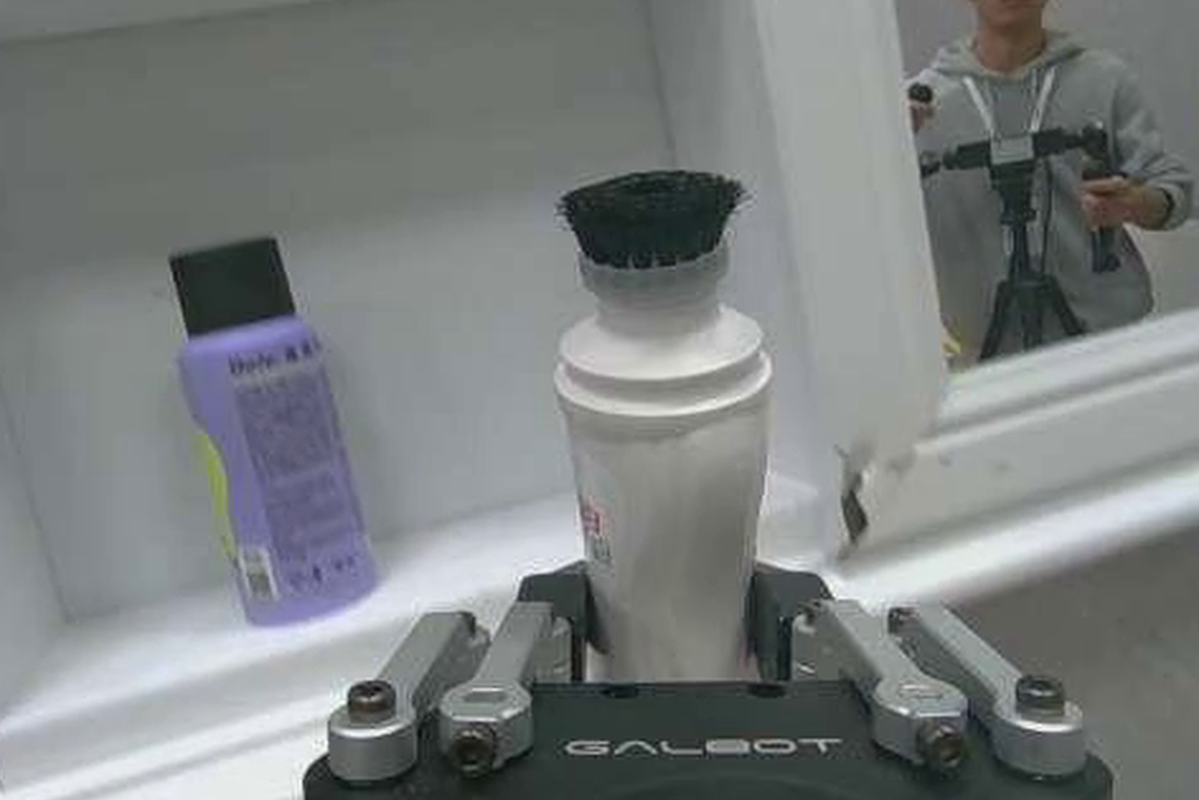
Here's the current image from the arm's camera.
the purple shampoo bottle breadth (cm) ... 3.8
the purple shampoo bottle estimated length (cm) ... 12.0
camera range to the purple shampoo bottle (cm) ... 30.4
